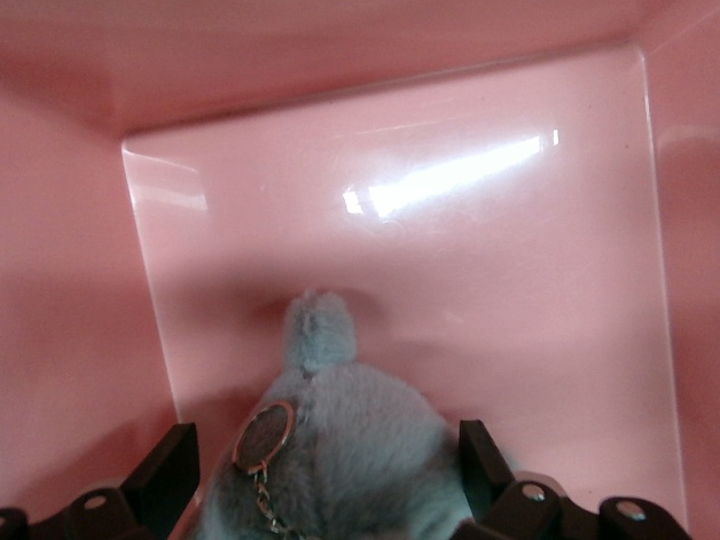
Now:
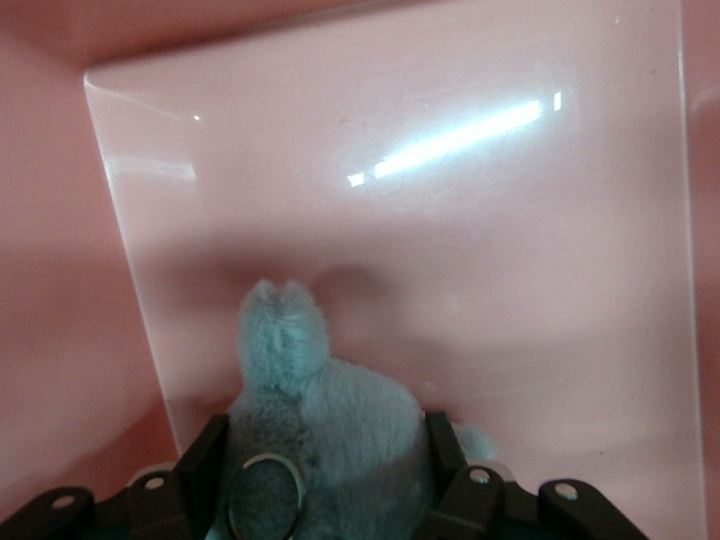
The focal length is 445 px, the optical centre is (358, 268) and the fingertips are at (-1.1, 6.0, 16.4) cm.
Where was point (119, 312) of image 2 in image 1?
[140, 332]
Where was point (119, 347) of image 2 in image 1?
[139, 365]
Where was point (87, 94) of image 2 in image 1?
[124, 159]
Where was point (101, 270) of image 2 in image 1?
[125, 293]
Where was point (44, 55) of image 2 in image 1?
[90, 131]
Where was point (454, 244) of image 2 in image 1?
[451, 267]
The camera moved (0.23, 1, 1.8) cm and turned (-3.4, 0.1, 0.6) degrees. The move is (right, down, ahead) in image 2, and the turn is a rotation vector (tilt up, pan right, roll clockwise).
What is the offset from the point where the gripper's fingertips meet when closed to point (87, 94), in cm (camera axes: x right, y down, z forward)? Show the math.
Same point in image 1: (124, 159)
Lens distortion: small
Without the rotation = (124, 159) rotated by (3.4, -0.1, -0.6) degrees = (118, 133)
Parallax in y = 133 − 94 = 39 px
Pixels from centre = 133 − 268 = -135 px
Depth = (focal length × move down − pixels from centre × move ahead) ÷ parallax = (445 × 1 − (-135) × 1.8) ÷ 39 = (445 − (-243)) ÷ 39 = 688 ÷ 39 = 17.6 cm
Right of the camera = (x − centre x) × depth ÷ focal length = (87 − 358) × 17.6 ÷ 445 = -10.7 cm
Down from the camera = (y − centre y) × depth ÷ focal length = (94 − 268) × 17.6 ÷ 445 = -6.9 cm
From the fingertips = (right, down, depth) − fingertips = (-10.7, -6.9, 17.6) − (-1.1, 6.0, 16.4) = (-9.6, -12.9, 1.2) cm
Between the fingers? no
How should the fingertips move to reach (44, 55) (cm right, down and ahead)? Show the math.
Same point in image 1: (90, 131)
Lens distortion: small
Without the rotation = (90, 131) rotated by (3.4, -0.1, -0.6) degrees = (82, 104)
Parallax in y = 104 − 55 = 49 px
Pixels from centre = 104 − 268 = -164 px
Depth = (focal length × move down − pixels from centre × move ahead) ÷ parallax = (445 × 1 − (-164) × 1.8) ÷ 49 = (445 − (-295.2)) ÷ 49 = 740.2 ÷ 49 = 15.1 cm
Right of the camera ≈ -10.8 cm
Down from the camera ≈ -7.3 cm
From the fingertips = (right, down, depth) − fingertips = (-10.8, -7.3, 15.1) − (-1.1, 6.0, 16.4) = (-9.7, -13.3, -1.3) cm
Between the fingers? no
